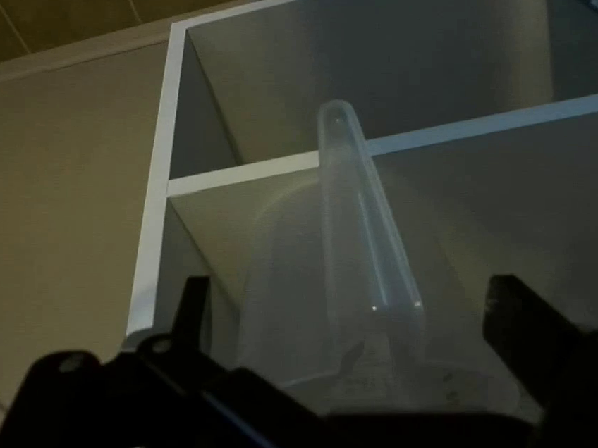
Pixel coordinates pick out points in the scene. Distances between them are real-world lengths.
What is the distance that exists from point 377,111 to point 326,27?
0.310 feet

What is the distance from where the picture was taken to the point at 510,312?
149 mm

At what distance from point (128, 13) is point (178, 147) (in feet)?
3.458

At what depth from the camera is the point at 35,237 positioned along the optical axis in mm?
873

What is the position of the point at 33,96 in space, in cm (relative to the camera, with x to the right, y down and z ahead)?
(-62.5, -30.0, 117.3)

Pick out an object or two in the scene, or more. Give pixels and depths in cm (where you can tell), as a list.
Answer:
- long handle (363, 233): 21.2 cm
- clear jar (286, 276)

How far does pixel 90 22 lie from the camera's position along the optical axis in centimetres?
121.9

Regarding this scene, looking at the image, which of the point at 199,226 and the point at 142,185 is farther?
the point at 142,185

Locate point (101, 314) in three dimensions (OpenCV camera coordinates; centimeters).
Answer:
(-29.4, 13.6, 74.9)

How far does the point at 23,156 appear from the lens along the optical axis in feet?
3.392

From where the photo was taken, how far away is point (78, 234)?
2.828 ft

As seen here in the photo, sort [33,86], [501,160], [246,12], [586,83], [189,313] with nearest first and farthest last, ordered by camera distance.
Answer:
[189,313] < [501,160] < [246,12] < [586,83] < [33,86]

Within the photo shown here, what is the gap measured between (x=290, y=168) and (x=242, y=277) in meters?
0.092

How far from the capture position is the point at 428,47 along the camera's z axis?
1.450 ft

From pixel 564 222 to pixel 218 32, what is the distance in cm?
28.5

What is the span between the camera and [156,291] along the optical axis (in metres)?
0.247

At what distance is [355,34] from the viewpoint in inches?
16.81
